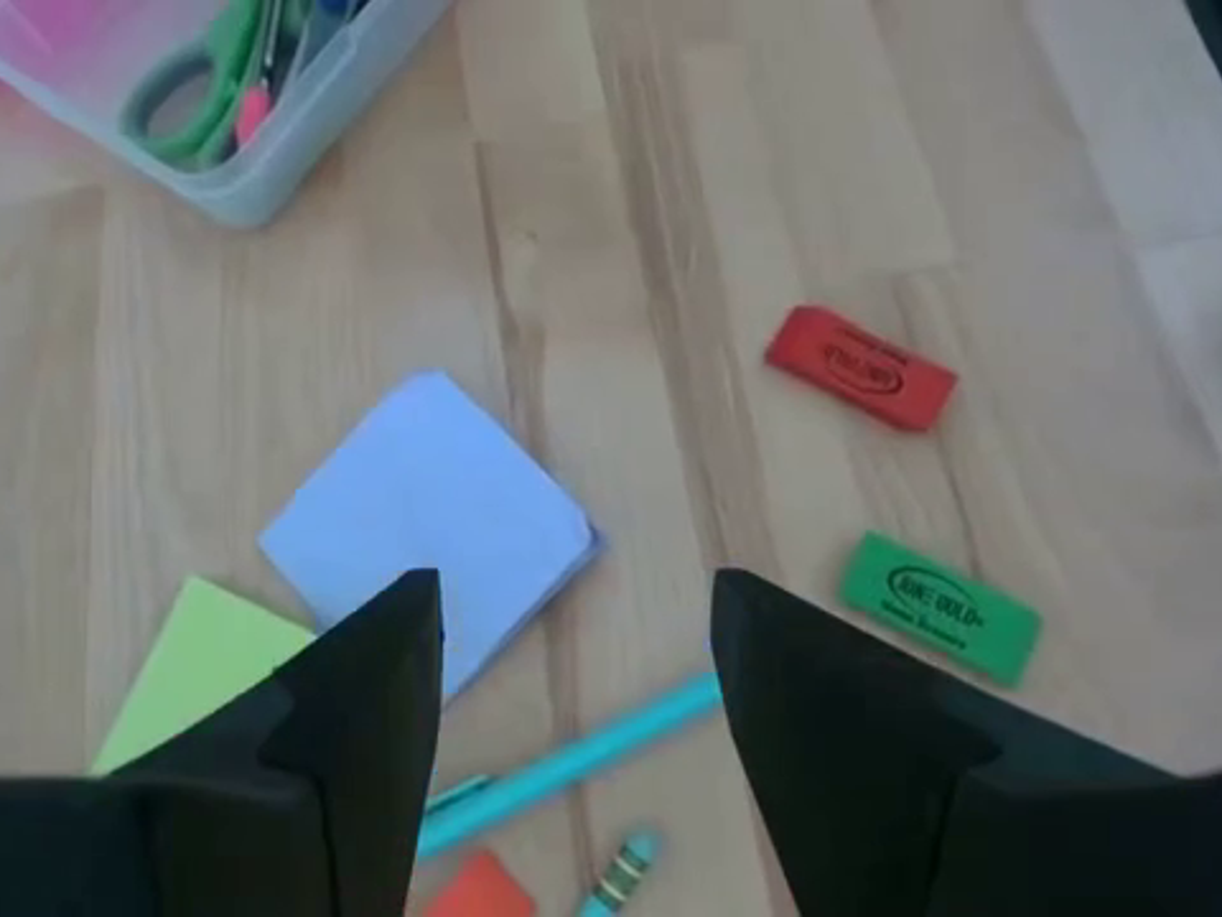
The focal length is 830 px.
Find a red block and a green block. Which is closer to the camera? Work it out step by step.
Red block: at (859, 365), depth ~ 23.4 cm
Green block: at (938, 604), depth ~ 21.1 cm
Compare the depths: 21.1 < 23.4
Closer to the camera: green block
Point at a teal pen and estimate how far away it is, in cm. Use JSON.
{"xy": [576, 752], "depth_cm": 21.5}
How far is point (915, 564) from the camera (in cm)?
21.5
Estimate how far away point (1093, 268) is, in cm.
23.8
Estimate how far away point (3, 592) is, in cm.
25.9
